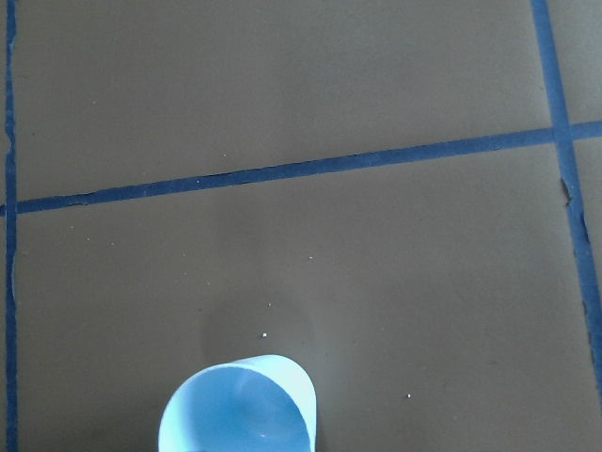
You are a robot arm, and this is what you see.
The depth of the point at <40, 94> is 343mm.
Measured from the camera, the point at <447, 143> is 288mm away.
The z-distance from the camera to the point at <409, 319> is 280mm.
Measured point to point, the point at <447, 143> and the point at <432, 104> are 29mm apart.
The distance from the camera to the point at <160, 274> is 311mm.
When the point at <432, 104> and the point at <20, 133> are compared by distance to the camera, the closer is the point at <432, 104>.
The z-distance from the camera to the point at <248, 120> is 312mm.
The estimated distance from the point at <40, 94> to the point at <248, 120> is 174mm.
